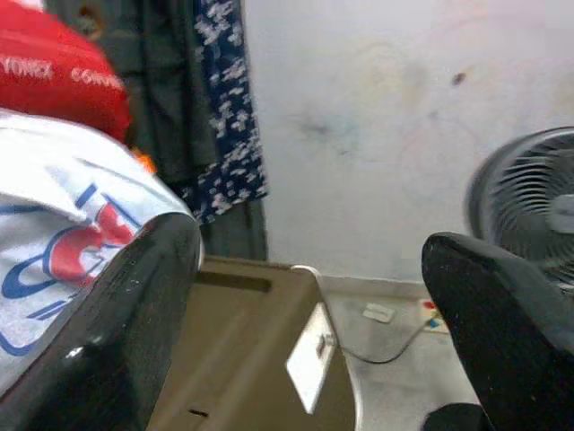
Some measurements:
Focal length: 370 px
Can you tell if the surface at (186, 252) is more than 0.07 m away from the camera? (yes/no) yes
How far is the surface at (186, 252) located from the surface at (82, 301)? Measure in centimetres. 2.9 cm
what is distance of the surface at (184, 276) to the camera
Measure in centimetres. 8.7 cm
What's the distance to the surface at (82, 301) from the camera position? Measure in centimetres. 6.3 cm
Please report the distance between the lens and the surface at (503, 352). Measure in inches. 2.7 in
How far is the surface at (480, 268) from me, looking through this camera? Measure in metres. 0.076 m
